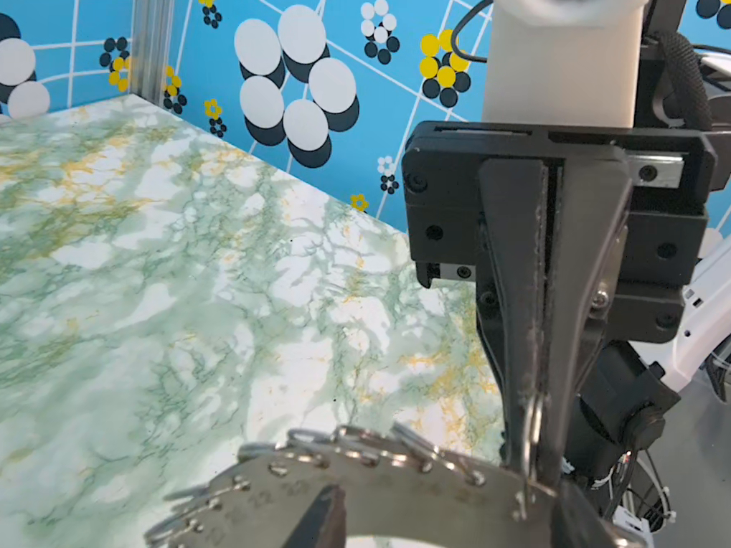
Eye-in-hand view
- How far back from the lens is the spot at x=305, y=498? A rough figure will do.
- around 12 cm
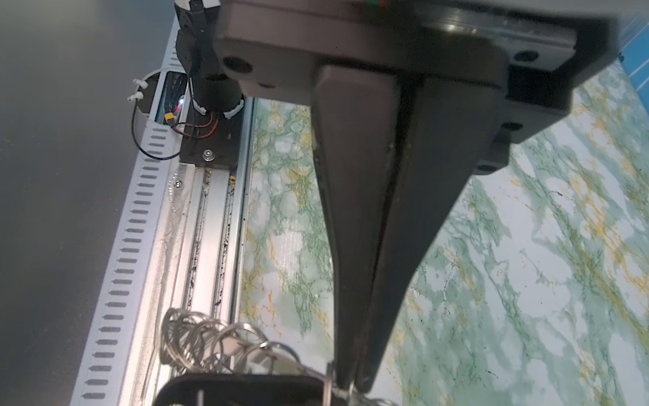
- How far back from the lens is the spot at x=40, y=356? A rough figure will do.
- around 33 cm
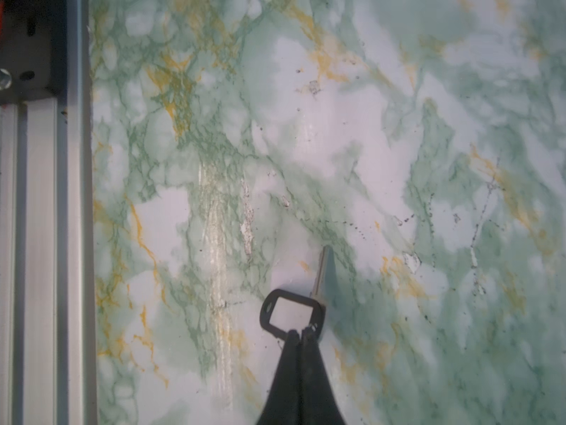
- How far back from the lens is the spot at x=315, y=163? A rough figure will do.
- around 15 cm
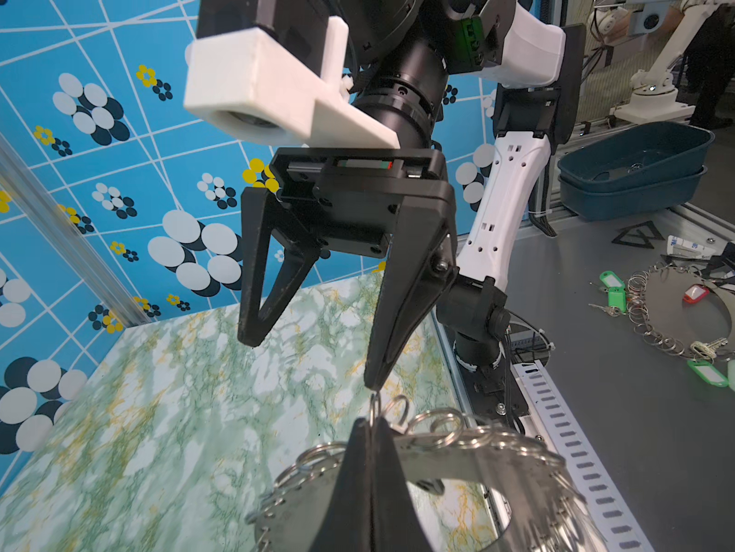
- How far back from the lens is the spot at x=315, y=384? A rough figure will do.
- around 52 cm
